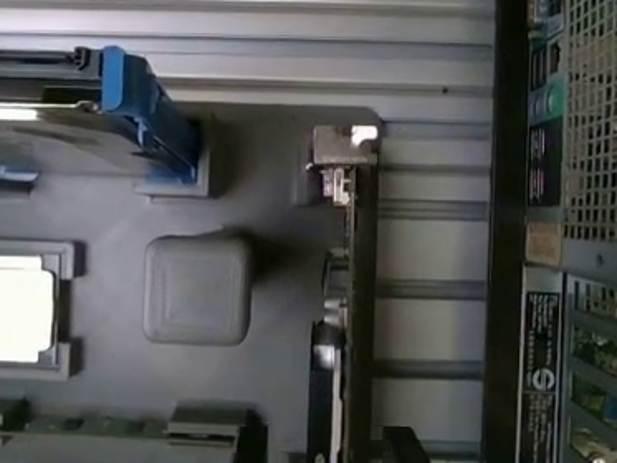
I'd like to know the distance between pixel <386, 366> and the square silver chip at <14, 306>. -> Just about 17.9 centimetres.
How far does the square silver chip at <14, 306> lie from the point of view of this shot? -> Roughly 29.5 centimetres from the viewpoint.
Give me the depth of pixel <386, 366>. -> It's 32.6 centimetres away.
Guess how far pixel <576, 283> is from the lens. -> Roughly 30.1 centimetres from the viewpoint.
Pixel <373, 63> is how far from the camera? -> Roughly 32.3 centimetres.
